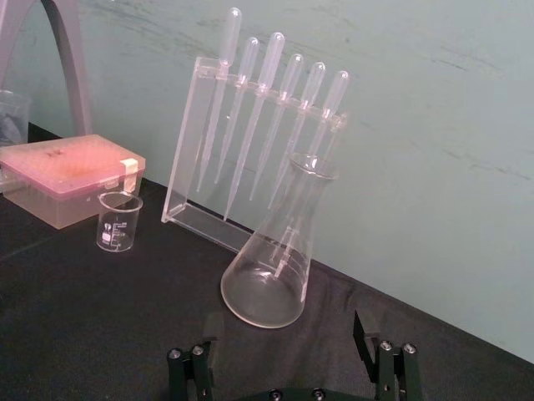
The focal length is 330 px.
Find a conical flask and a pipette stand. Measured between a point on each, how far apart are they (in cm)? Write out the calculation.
Conical flask: pixel (264, 283), depth ≈ 33.2 cm
Pipette stand: pixel (197, 209), depth ≈ 42.9 cm
Difference in the image plane ≈ 11.6 cm
Depth difference = 42.9 − 33.2 = 9.7 cm
Straight-line distance = √(difference in the image plane² + depth difference²) = √(11.6² + 9.7²) = 15.1 cm
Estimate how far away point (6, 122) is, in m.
0.409
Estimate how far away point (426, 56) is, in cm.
52.4
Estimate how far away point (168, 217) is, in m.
0.394
